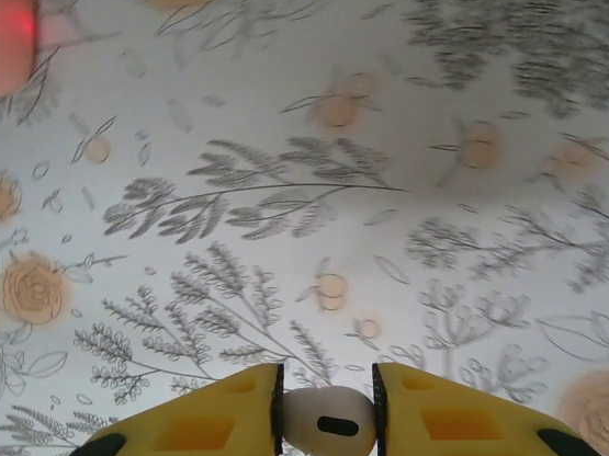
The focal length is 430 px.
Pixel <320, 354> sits 6 in from the camera.
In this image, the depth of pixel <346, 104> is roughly 6 in.
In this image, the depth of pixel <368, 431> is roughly 3 in.
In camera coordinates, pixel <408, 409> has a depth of 3 in.
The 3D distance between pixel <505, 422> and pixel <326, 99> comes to 4 in.
